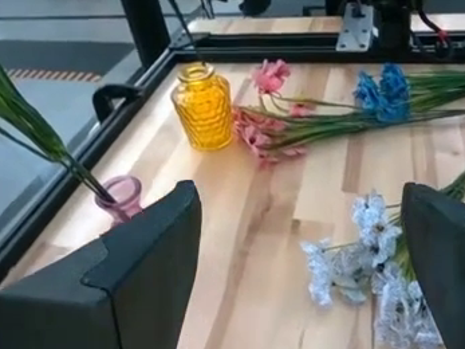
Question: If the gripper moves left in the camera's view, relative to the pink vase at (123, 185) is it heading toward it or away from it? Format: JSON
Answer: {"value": "toward it"}

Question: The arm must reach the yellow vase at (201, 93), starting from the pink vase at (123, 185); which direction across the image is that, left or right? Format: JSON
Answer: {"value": "right"}

